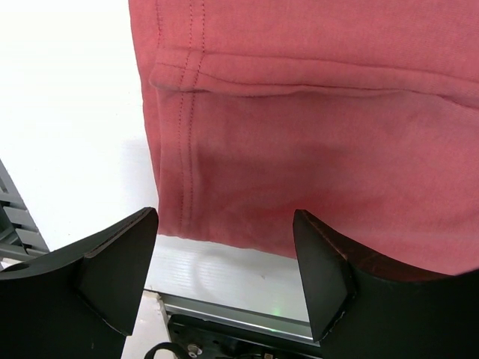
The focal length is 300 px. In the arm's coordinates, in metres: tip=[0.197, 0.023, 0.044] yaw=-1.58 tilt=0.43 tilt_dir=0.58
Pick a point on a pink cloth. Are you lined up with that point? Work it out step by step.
Pink cloth: at (330, 108)
Spot straight below the gripper: (239, 181)
Error right in the picture ≈ 0.046 m
Error up in the picture ≈ 0.048 m
Picture right, in the arm's axes = (cos(yaw), sin(yaw)) = (cos(-1.58), sin(-1.58)) = (-0.009, -1.000)
Picture up, in the arm's axes = (-sin(yaw), cos(yaw)) = (1.000, -0.009)
Move = error right · picture right + error up · picture up = 0.046 · (-0.009, -1.000) + 0.048 · (1.000, -0.009) = (0.048, -0.046) m
Target = tip + move = (0.197, 0.023) + (0.048, -0.046) = (0.245, -0.023) m
Distance to move = √(0.048² + (-0.046)²) = 0.066 m
Lined up (within 0.02 m)? 0.066 ≥ 0.02, so no
